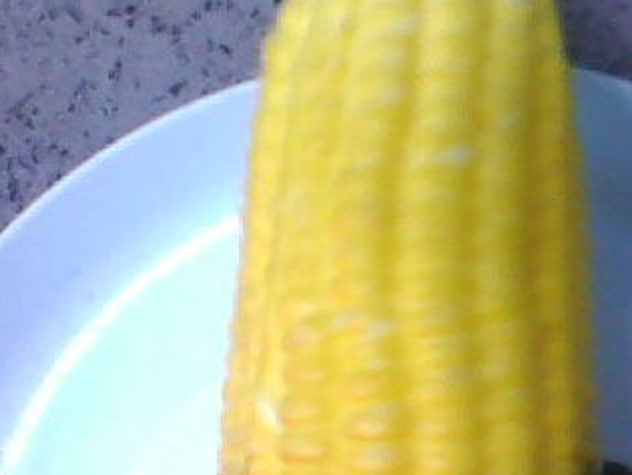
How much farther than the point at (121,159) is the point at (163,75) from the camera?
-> 1.0in
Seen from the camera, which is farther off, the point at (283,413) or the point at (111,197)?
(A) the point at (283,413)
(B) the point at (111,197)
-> B
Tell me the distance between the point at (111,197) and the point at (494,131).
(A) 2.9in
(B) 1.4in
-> A
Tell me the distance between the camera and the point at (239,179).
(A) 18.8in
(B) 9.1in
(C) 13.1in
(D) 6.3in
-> D
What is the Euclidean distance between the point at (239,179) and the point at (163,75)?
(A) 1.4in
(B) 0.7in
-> A
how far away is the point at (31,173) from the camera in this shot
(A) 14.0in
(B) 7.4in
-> B
